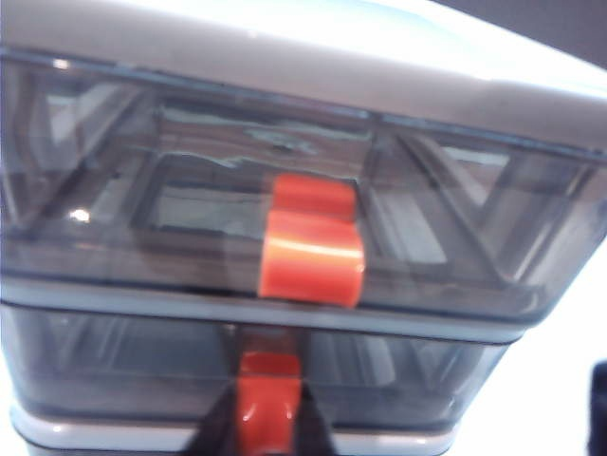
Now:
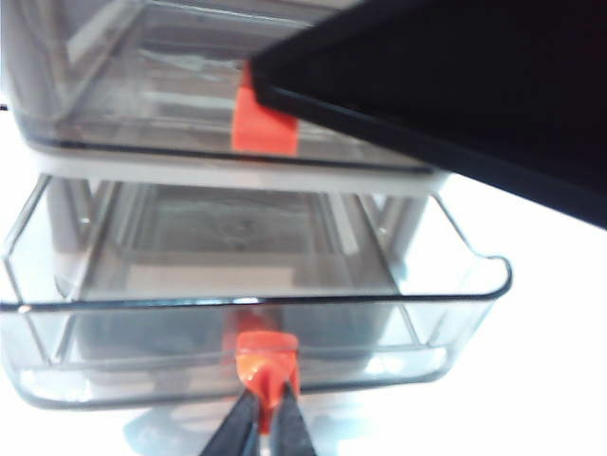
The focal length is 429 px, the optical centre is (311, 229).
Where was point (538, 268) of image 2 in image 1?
out of view
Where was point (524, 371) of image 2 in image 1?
out of view
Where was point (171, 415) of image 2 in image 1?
out of view
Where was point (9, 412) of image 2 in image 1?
out of view
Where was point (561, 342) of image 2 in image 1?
out of view
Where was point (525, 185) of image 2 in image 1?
moved
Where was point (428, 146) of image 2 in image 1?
moved
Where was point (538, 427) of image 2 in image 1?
out of view
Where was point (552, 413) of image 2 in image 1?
out of view
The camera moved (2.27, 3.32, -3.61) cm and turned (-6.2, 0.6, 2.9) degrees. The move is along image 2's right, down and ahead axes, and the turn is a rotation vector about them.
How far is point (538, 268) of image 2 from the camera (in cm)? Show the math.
Match in image 1: out of view, so can't triangulate
Depth ≈ 28.2 cm
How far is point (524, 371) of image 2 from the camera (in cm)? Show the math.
Match in image 1: out of view, so can't triangulate
Depth ≈ 21.3 cm
